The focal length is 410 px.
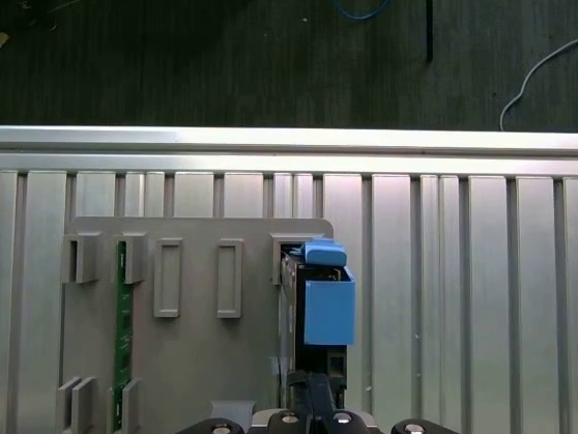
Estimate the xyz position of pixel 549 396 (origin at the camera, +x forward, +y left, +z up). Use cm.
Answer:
(33.1, -20.9, -14.4)

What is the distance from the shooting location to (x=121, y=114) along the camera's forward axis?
44.87 inches

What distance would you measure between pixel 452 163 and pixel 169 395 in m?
0.290

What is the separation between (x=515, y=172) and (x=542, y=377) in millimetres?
167

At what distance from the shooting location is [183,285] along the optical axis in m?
0.315

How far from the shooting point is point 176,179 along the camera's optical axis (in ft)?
1.072

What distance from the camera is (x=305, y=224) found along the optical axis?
12.71 inches

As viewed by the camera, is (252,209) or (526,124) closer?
(252,209)

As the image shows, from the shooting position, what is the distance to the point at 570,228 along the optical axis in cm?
33.8

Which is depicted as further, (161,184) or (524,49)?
(524,49)

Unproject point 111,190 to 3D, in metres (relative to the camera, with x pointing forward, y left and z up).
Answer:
(0.324, 0.142, 0.022)

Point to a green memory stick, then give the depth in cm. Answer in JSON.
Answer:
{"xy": [122, 334], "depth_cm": 29.6}

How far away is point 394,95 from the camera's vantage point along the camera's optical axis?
3.879 feet

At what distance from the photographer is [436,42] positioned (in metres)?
1.202

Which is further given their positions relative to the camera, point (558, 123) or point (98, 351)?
point (558, 123)

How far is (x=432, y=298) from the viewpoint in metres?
0.331

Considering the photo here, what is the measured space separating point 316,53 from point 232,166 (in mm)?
962

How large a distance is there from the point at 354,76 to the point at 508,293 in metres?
0.969
